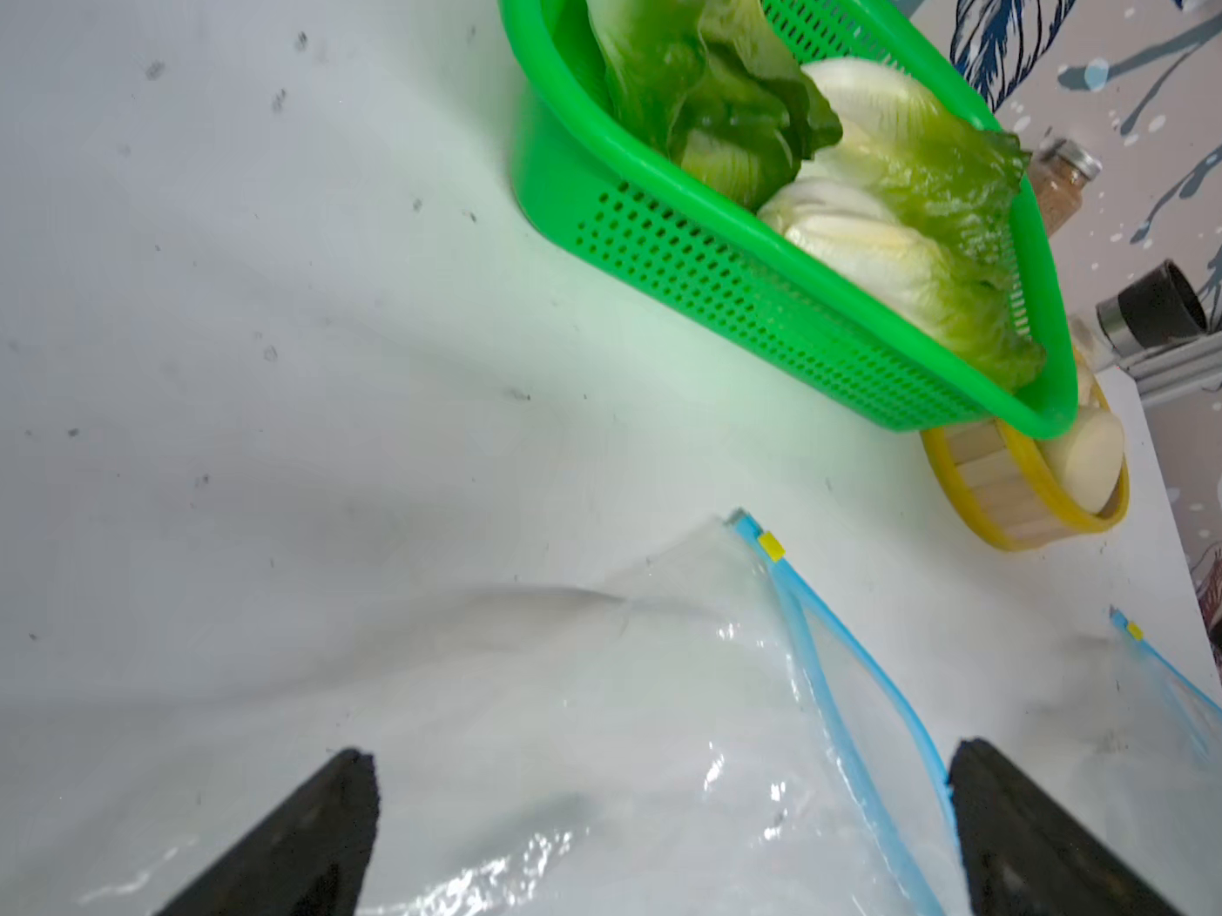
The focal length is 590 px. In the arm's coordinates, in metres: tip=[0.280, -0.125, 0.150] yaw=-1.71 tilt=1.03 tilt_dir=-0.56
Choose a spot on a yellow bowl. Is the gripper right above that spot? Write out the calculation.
Yellow bowl: pixel (1000, 483)
Spot straight below the gripper: (433, 748)
Gap right in the image ≈ 0.340 m
Gap up in the image ≈ 0.144 m
Image right, in the arm's axes = (cos(yaw), sin(yaw)) = (cos(-1.71), sin(-1.71)) = (-0.139, -0.990)
Image up, in the arm's axes = (-sin(yaw), cos(yaw)) = (0.990, -0.139)
Move = gap right × image right + gap up × image up = 0.340 × (-0.139, -0.990) + 0.144 × (0.990, -0.139) = (0.095, -0.357) m
New position = tip + move = (0.280, -0.125) + (0.095, -0.357) = (0.375, -0.482) m
Length of the move = √(0.095² + (-0.357)²) = 0.369 m
Lined up (within 0.02 m)? 0.369 ≥ 0.02, so no
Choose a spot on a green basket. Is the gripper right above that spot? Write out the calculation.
Green basket: pixel (604, 193)
Spot straight below the gripper: (433, 748)
Gap right in the image ≈ 0.026 m
Gap up in the image ≈ 0.197 m
Image right, in the arm's axes = (cos(yaw), sin(yaw)) = (cos(-1.71), sin(-1.71)) = (-0.139, -0.990)
Image up, in the arm's axes = (-sin(yaw), cos(yaw)) = (0.990, -0.139)
Move = gap right × image right + gap up × image up = 0.026 × (-0.139, -0.990) + 0.197 × (0.990, -0.139) = (0.191, -0.053) m
New position = tip + move = (0.280, -0.125) + (0.191, -0.053) = (0.471, -0.178) m
Length of the move = √(0.191² + (-0.053)²) = 0.198 m
Lined up (within 0.02 m)? 0.198 ≥ 0.02, so no
